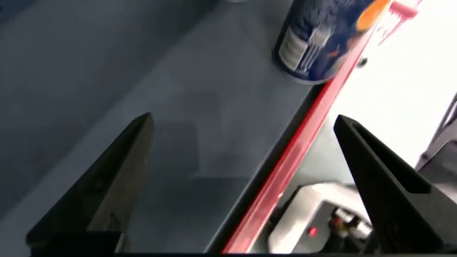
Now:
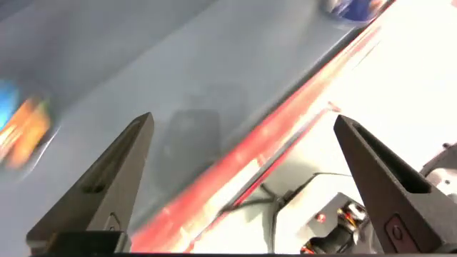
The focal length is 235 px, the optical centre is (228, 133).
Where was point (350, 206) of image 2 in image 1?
[337, 212]
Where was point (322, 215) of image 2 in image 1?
[313, 229]
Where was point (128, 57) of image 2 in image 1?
[48, 164]
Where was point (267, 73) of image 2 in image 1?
[237, 152]
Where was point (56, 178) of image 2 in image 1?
out of view
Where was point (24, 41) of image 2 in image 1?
out of view
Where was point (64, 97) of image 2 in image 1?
out of view
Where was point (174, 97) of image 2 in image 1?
hidden
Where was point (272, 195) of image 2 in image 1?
hidden
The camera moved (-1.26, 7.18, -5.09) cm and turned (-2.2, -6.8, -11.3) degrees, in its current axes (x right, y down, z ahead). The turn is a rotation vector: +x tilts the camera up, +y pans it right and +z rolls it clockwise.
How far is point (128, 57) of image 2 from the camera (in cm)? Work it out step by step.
Same point in image 1: (48, 164)
Lens distortion: small
Without the rotation = (48, 164) rotated by (2.2, 6.8, 11.3) degrees = (87, 122)
Parallax in y = 122 - 57 = 65 px
Pixels from centre = 122 - 133 = -11 px
Depth = (focal length × move down - pixels from centre × move ahead) / parallax = (235 × 7.18 - (-11) × (-5.09)) / 65 = (1687.3 - 55.99) / 65 = 1631.31 / 65 = 25.1 cm
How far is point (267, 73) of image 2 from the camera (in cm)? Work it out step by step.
Same point in image 1: (237, 152)
Lens distortion: small
Without the rotation = (237, 152) rotated by (2.2, 6.8, 11.3) degrees = (262, 147)
Parallax in y = 147 - 73 = 74 px
Pixels from centre = 147 - 133 = 14 px
Depth = (focal length × move down - pixels from centre × move ahead) / parallax = (235 × 7.18 - 14 × (-5.09)) / 74 = (1687.3 - (-71.26)) / 74 = 1758.56 / 74 = 23.8 cm
